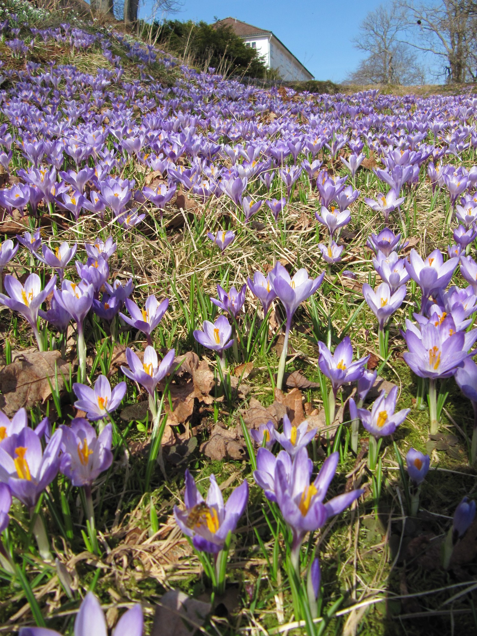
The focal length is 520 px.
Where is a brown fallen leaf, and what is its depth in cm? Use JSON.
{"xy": [224, 444], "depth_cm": 36.6}
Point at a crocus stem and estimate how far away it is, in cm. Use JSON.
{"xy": [283, 357], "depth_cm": 40.9}
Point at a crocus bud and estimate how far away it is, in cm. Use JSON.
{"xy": [313, 586], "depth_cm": 26.1}
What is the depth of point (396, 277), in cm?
42.9
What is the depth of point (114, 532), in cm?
31.6
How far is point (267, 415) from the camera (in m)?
0.384
